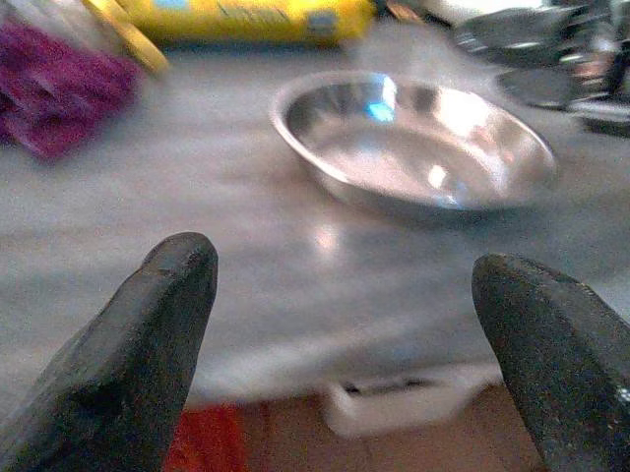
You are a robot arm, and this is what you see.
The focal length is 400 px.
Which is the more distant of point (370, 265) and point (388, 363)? point (370, 265)
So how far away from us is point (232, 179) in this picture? 244 millimetres
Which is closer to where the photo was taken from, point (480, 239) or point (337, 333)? point (337, 333)
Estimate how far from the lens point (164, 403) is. 71 millimetres
